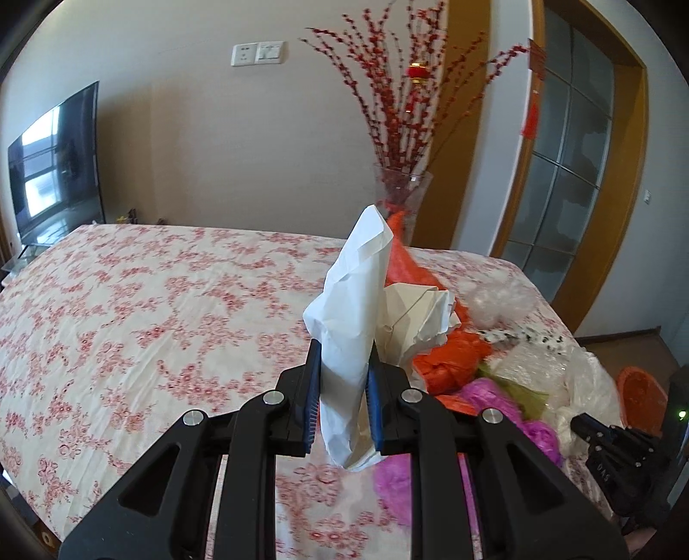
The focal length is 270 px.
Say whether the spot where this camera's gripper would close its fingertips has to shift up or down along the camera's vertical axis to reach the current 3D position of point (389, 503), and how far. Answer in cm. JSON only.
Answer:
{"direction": "down", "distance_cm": 12.9}

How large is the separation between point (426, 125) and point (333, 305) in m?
0.59

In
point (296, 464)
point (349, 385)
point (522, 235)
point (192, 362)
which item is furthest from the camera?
point (522, 235)

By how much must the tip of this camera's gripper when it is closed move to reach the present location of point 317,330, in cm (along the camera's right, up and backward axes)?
(-1.1, 1.4, 2.3)

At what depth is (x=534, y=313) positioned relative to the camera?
1.239ft

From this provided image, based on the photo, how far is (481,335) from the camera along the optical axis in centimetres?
30.7

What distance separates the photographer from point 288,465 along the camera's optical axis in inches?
6.51

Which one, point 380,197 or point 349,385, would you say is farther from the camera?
point 380,197

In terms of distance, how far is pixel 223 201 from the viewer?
876mm

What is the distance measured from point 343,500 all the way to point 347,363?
5.50 inches

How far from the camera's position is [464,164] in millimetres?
782

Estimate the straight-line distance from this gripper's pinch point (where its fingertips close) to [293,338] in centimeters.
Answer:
16.5

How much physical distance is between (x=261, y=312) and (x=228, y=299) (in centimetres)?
5.4

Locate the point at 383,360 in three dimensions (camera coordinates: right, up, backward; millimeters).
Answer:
(17, -35, -110)

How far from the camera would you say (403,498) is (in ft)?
0.46

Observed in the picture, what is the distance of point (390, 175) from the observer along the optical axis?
0.52 m

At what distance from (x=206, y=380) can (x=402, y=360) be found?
20.1 centimetres

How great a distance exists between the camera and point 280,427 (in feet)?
0.22

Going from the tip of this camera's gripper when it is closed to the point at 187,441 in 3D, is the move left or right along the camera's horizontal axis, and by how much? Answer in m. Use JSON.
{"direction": "left", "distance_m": 0.041}

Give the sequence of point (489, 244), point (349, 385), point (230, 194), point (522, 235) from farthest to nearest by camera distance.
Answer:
point (522, 235) > point (489, 244) > point (230, 194) > point (349, 385)

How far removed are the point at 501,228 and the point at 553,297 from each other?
1138 mm

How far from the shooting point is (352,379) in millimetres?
97

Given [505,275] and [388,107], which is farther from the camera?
[505,275]

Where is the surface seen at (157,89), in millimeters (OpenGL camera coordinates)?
(-689, 705, -600)

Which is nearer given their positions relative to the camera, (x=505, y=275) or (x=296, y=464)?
(x=296, y=464)

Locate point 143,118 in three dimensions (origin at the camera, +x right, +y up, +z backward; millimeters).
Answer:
(-772, 621, -655)

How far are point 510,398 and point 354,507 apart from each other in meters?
0.16
